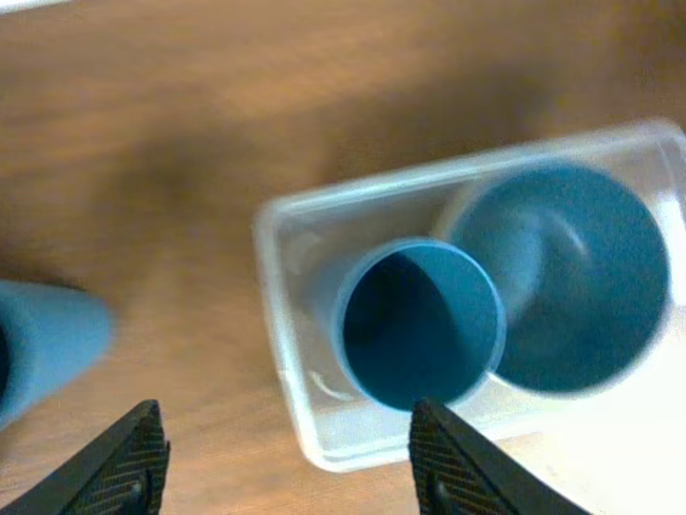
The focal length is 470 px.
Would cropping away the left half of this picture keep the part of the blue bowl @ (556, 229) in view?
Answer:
Yes.
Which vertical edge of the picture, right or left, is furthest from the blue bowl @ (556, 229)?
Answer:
Left.
